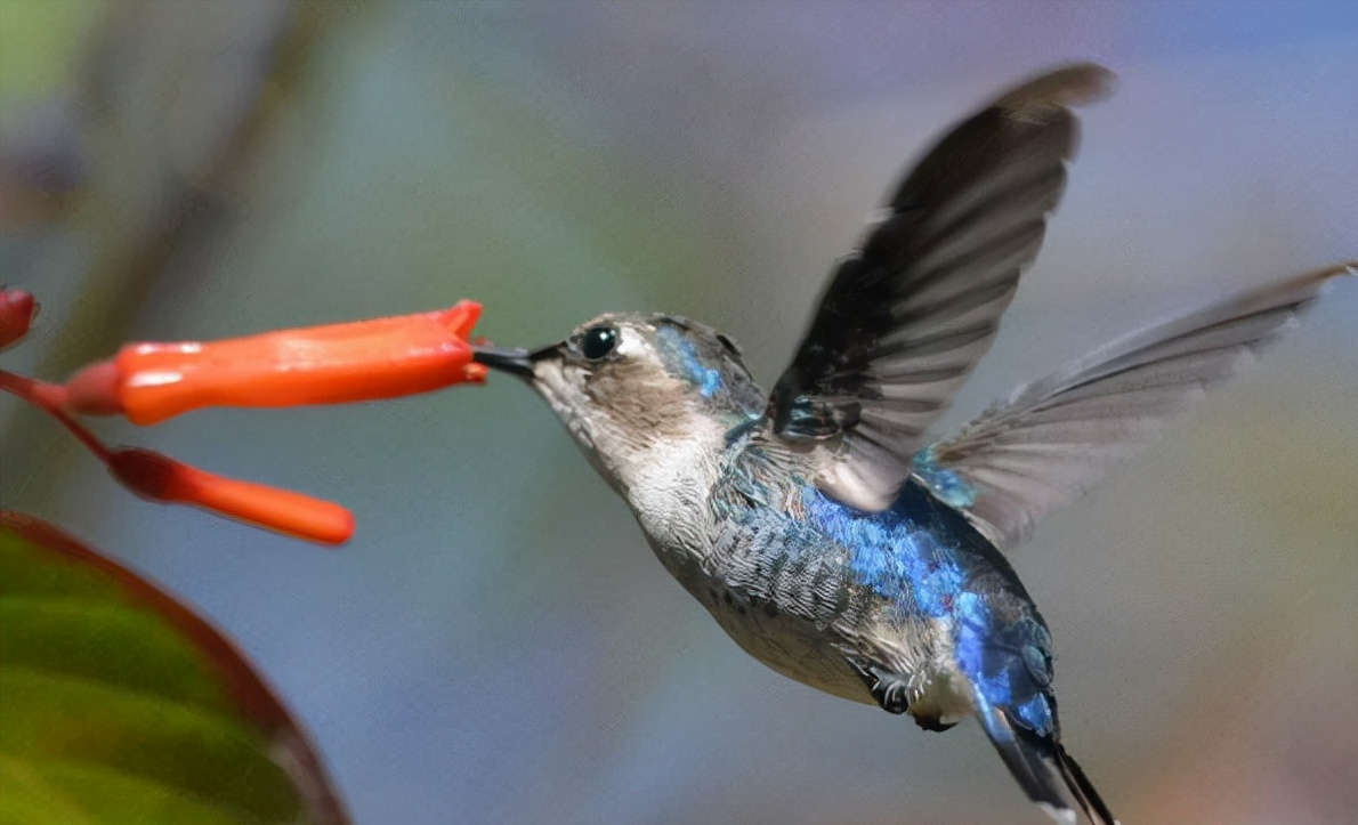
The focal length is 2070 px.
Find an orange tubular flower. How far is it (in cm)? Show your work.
Position in the image: (283, 366)
Opposite edges: (66, 391), (470, 346)
Span in the image = √((470 − 66)² + (391 − 346)²) = 406 px
Actual span ≈ 2.5 cm
Depth = focal length × actual span ÷ span in the image = 2070 × 2.5 ÷ 406 = 12.7 cm
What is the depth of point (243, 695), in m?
0.139
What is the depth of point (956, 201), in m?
0.136
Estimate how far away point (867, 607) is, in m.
0.158
